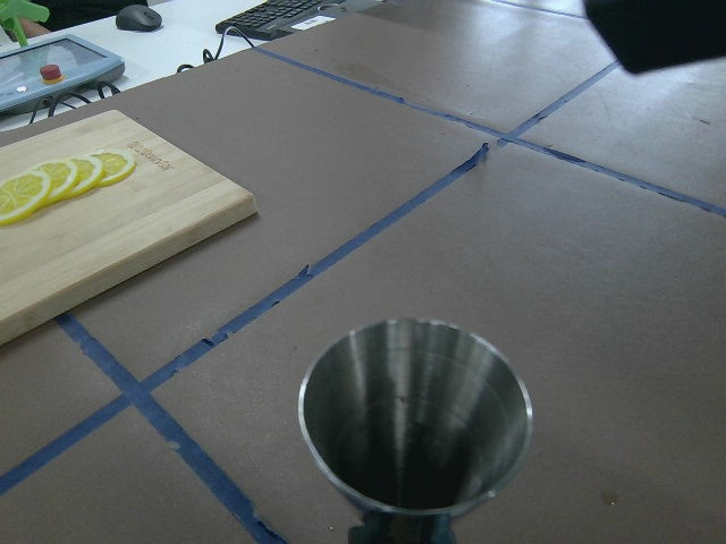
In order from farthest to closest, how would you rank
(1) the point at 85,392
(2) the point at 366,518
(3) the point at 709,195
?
(3) the point at 709,195, (1) the point at 85,392, (2) the point at 366,518

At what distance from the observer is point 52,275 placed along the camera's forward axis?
34.5 cm

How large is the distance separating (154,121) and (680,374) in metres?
0.52

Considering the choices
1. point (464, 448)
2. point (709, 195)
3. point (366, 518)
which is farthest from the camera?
point (709, 195)

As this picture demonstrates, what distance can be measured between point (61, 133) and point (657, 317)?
1.717ft

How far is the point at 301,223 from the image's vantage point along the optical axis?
411 millimetres

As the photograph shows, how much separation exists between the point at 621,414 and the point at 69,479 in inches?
11.04

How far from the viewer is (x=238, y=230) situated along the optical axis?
15.99 inches

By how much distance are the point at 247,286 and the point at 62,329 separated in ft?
0.38

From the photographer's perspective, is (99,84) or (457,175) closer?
(457,175)

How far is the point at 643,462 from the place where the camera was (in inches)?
10.05

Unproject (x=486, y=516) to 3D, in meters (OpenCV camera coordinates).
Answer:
(0.055, 0.109, 0.239)

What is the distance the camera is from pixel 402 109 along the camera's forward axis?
0.56 meters

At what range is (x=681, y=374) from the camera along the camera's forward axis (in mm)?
295

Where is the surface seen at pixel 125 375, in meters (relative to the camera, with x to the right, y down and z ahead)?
(-0.137, 0.058, 0.304)

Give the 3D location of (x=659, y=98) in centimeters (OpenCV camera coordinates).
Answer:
(32.0, -19.2, 56.8)

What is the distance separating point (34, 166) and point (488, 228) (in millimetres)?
370

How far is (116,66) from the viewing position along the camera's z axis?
2.908 ft

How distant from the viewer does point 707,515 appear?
0.773ft

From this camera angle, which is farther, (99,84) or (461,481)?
(99,84)

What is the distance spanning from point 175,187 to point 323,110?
207 mm

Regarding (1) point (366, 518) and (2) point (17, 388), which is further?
(2) point (17, 388)

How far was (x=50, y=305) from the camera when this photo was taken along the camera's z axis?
332mm
